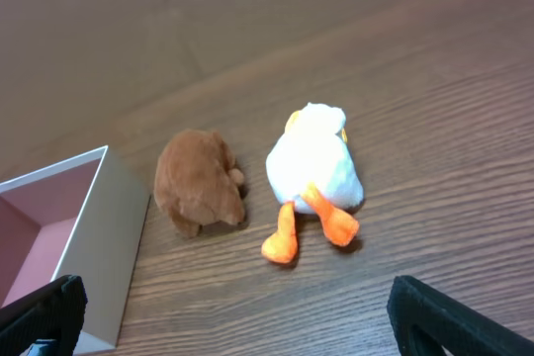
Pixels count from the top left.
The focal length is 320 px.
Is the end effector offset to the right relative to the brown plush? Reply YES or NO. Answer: YES
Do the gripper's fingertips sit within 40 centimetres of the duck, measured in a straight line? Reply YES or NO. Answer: YES
